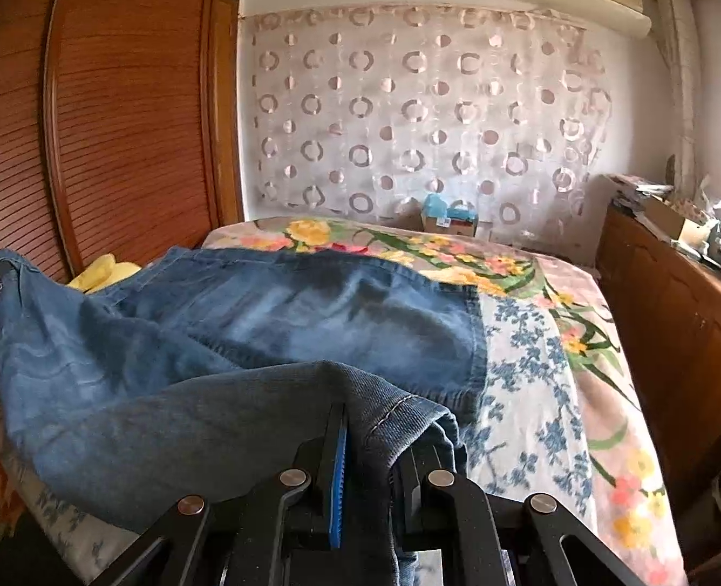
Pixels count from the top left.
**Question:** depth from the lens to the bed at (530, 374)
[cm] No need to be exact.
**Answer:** 25cm

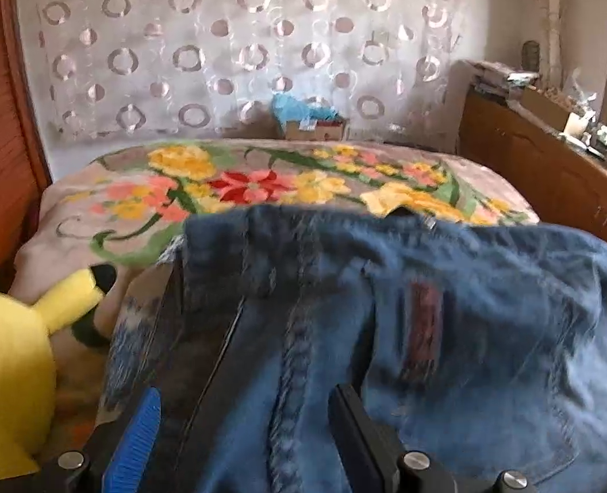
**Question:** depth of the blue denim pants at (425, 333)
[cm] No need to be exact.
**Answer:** 17cm

